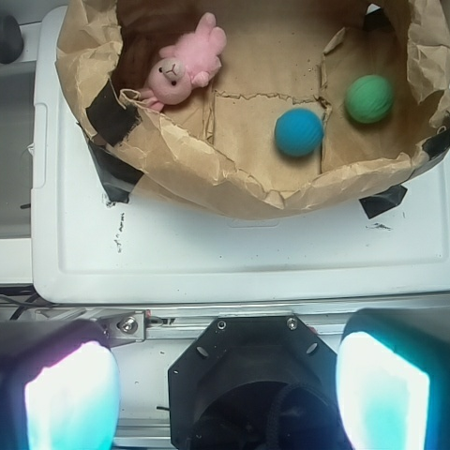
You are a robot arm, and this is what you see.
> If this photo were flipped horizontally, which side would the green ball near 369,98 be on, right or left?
Left.
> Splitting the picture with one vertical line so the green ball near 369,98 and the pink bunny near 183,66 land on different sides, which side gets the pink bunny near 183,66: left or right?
Left.
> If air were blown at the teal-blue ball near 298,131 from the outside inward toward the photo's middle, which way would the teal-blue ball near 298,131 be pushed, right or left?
Left.
